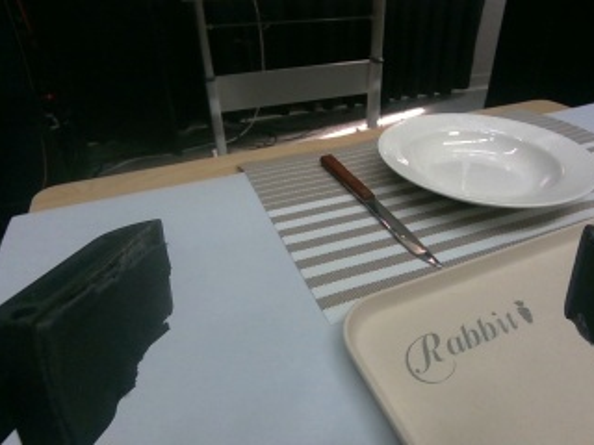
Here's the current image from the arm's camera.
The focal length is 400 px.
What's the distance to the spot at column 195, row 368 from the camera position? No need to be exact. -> The camera is 0.24 metres from the spot at column 195, row 368.
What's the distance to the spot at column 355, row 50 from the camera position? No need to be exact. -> The camera is 2.17 metres from the spot at column 355, row 50.
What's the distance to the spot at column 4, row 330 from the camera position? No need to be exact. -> The camera is 0.06 metres from the spot at column 4, row 330.
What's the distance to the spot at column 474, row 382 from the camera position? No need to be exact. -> The camera is 0.22 metres from the spot at column 474, row 382.
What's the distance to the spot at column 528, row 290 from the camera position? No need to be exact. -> The camera is 0.27 metres from the spot at column 528, row 290.
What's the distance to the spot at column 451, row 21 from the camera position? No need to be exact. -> The camera is 2.34 metres from the spot at column 451, row 21.
